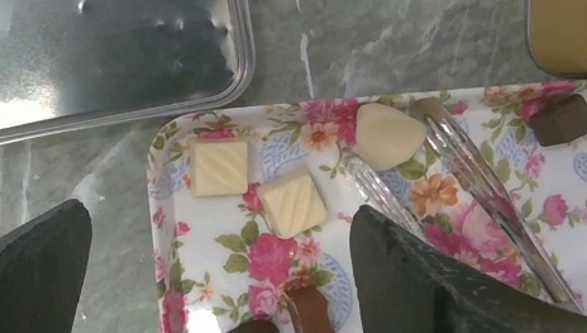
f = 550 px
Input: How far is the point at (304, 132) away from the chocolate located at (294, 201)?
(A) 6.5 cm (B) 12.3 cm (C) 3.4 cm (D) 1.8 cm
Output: C
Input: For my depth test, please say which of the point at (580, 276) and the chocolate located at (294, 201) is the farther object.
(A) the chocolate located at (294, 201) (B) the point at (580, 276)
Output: B
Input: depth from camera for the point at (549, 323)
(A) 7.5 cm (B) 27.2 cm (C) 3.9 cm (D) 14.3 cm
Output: A
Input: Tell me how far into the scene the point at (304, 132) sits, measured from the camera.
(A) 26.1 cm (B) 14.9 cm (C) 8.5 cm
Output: A
